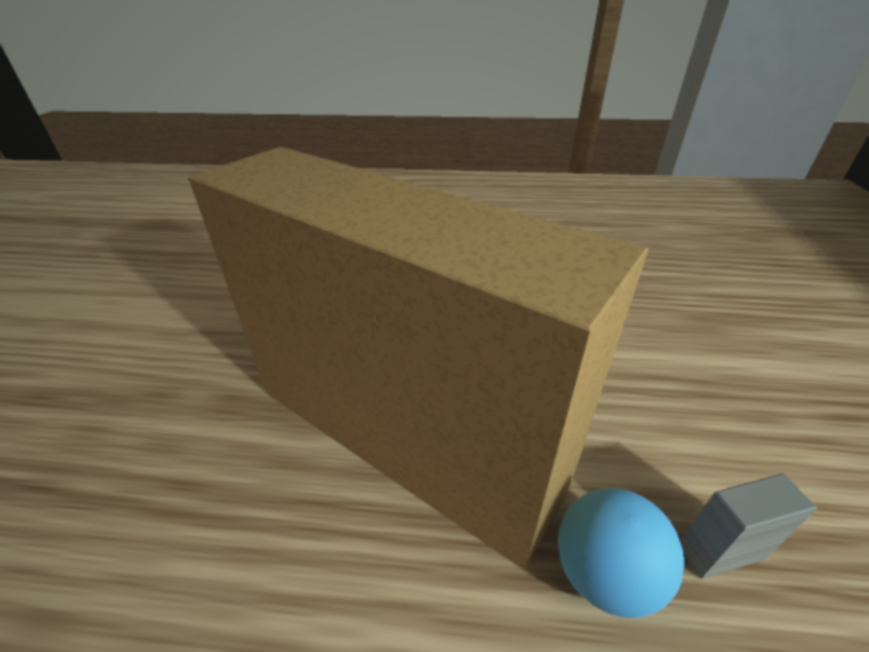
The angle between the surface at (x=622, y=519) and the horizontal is 9 deg.
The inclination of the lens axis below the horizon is 39 deg.
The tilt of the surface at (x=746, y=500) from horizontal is 0 deg.
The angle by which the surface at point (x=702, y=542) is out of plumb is 0 deg.
